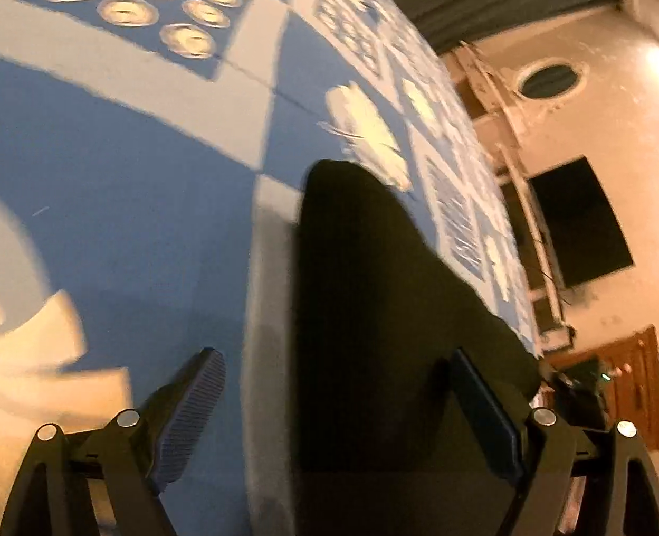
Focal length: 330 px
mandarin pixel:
not in frame
point (434, 26) camera distance:
234 cm
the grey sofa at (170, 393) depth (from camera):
can't see any grey sofa
the blue bedspread at (113, 207) distance from viewpoint:
10 cm
